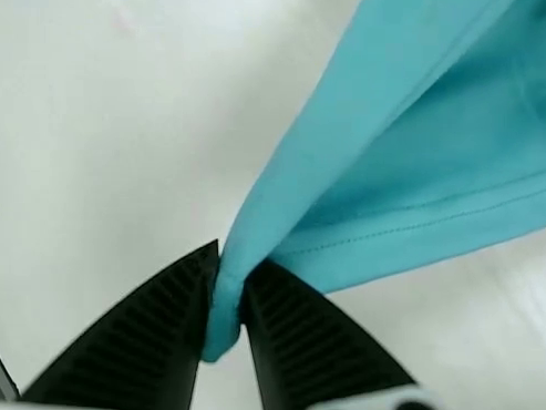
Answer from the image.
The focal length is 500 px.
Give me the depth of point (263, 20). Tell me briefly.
The estimated depth of point (263, 20) from the camera is 28.7 centimetres.

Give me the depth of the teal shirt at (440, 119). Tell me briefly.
The estimated depth of the teal shirt at (440, 119) from the camera is 21.7 centimetres.

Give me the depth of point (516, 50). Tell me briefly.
The estimated depth of point (516, 50) from the camera is 20.9 centimetres.

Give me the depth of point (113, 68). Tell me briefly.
The estimated depth of point (113, 68) from the camera is 33.8 centimetres.

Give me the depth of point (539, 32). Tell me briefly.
The estimated depth of point (539, 32) from the camera is 20.5 centimetres.

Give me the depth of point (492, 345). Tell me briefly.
The estimated depth of point (492, 345) from the camera is 27.1 centimetres.

